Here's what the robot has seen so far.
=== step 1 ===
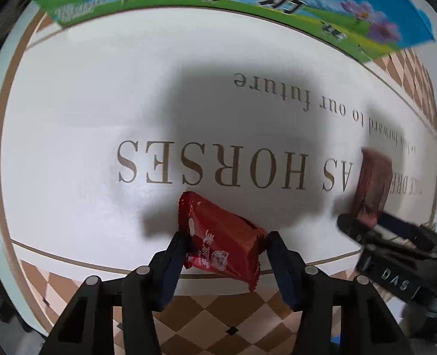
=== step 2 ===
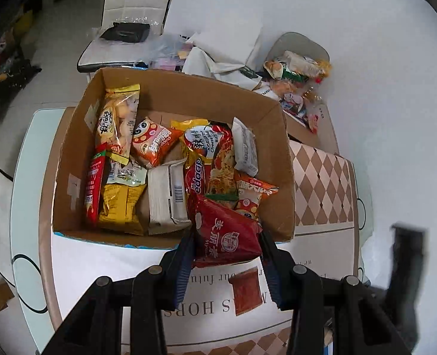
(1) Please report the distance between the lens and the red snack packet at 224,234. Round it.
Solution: Maybe 10 centimeters.
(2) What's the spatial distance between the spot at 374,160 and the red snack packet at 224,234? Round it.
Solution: It comes to 83 centimeters.
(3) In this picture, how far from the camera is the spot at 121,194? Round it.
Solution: Maybe 24 centimeters.
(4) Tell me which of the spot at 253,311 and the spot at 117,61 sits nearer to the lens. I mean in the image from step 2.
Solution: The spot at 253,311 is closest.
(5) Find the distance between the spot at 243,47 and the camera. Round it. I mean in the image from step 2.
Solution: 71 centimeters, roughly.
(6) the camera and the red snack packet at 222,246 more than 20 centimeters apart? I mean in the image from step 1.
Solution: no
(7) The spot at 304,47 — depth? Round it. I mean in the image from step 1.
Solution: 10 centimeters or so.
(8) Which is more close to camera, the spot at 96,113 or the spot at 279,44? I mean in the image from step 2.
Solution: The spot at 96,113 is nearer.
